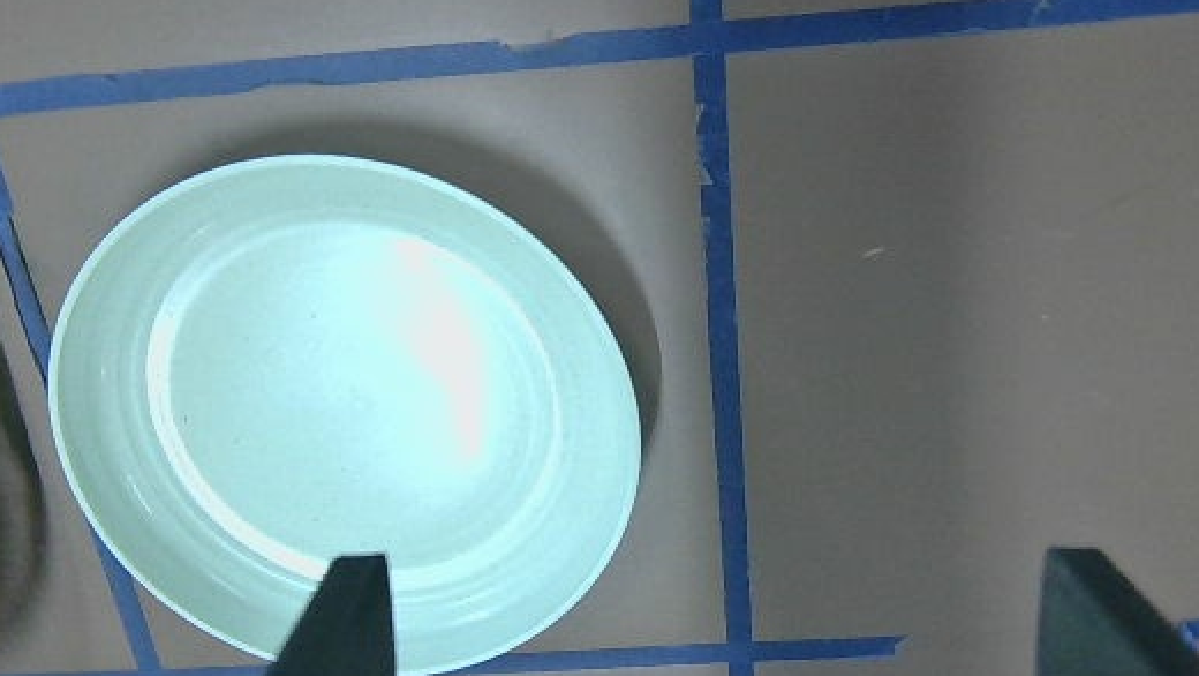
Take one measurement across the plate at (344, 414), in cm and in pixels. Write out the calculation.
Physical size ≈ 19.6 cm
Edge pixels: (50, 370), (639, 454)
Size in the image = sqrt((639 - 50)^2 + (454 - 370)^2) = 595 px
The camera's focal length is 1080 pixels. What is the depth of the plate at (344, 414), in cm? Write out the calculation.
Distance = focal length * physical size / size in the image = 1080 * 19.6 / 595 = 35.6 cm
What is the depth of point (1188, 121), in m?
0.331
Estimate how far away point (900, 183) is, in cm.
34.2
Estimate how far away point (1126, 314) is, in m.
0.357
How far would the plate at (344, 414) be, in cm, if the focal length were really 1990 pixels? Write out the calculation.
Distance = focal length * physical size / size in the image = 1990 * 19.6 / 595 = 65.6 cm
